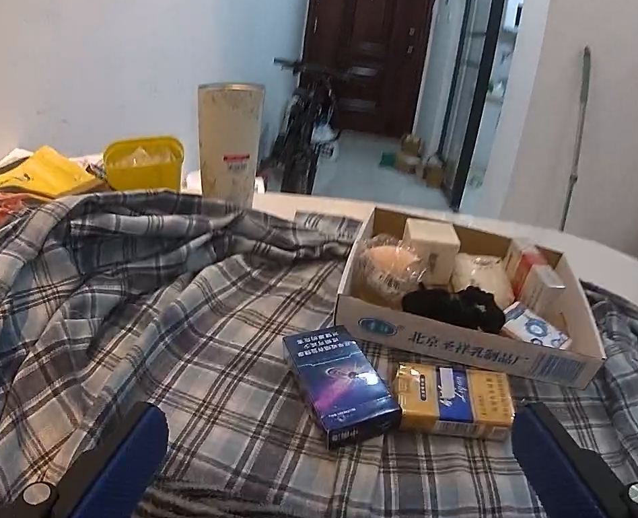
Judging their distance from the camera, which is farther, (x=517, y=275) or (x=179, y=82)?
(x=179, y=82)

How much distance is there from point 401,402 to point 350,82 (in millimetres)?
4118

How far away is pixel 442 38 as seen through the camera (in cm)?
321.7

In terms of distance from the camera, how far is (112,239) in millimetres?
340

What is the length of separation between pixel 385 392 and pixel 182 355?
0.515ft

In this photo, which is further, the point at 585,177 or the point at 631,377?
the point at 585,177

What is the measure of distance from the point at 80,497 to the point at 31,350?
229 mm

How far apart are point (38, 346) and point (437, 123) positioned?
343.2 centimetres

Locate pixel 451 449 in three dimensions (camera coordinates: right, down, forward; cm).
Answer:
(8.9, 12.8, 24.8)

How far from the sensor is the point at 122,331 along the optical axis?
315 mm

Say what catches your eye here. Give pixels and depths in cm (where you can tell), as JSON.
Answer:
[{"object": "shallow cardboard box", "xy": [476, 353], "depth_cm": 31.2}, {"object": "yellow packet", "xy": [453, 400], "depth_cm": 26.2}, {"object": "tall tumbler", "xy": [231, 138], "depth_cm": 46.2}, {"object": "dark blue packet", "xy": [342, 387], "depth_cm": 25.9}, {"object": "plaid shirt", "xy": [126, 329], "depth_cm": 31.6}, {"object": "yellow tub", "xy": [143, 163]}]

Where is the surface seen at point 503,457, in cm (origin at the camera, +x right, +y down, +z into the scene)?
(12.6, 13.6, 24.1)

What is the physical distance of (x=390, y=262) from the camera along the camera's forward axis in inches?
14.58

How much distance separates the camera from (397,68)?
380.4cm

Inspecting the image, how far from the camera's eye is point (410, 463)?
0.237 metres

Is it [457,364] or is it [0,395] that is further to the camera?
[457,364]

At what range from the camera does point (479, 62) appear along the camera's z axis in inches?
91.25

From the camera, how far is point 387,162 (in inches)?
134.08
